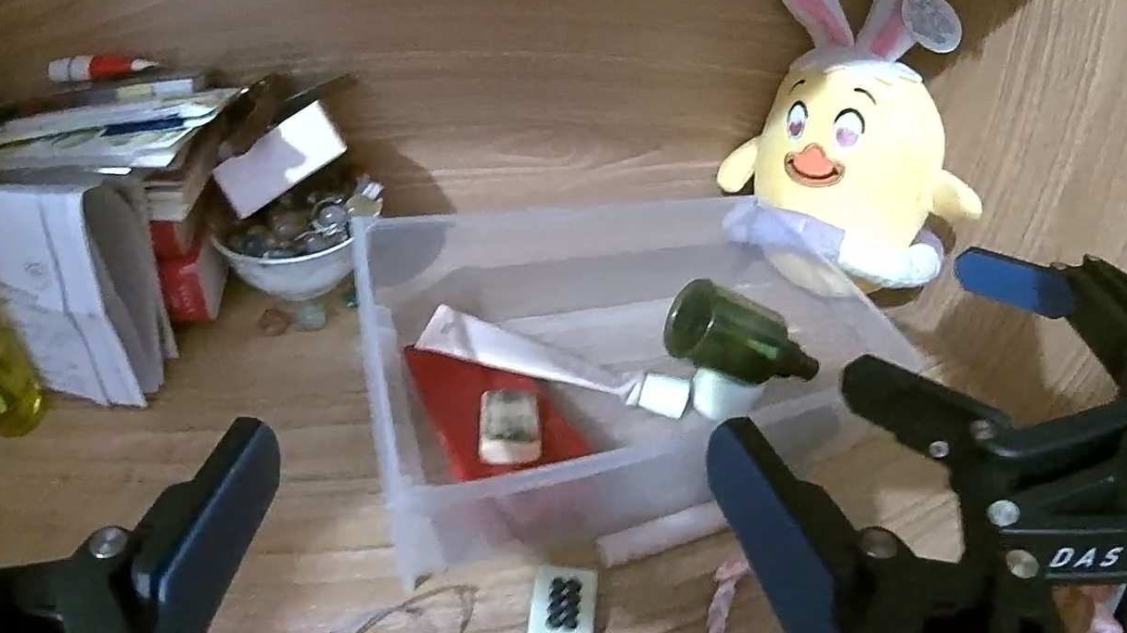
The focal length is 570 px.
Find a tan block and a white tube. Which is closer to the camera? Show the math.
Tan block: pixel (509, 425), depth ~ 23.4 cm
White tube: pixel (523, 356), depth ~ 29.4 cm
Comparison: 23.4 < 29.4
Answer: tan block
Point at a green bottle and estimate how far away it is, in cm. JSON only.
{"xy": [727, 333], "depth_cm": 25.3}
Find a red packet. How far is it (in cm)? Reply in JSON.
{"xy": [458, 411], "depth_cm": 26.8}
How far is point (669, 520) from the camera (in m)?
0.23
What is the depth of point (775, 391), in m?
0.30
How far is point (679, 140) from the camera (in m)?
0.43
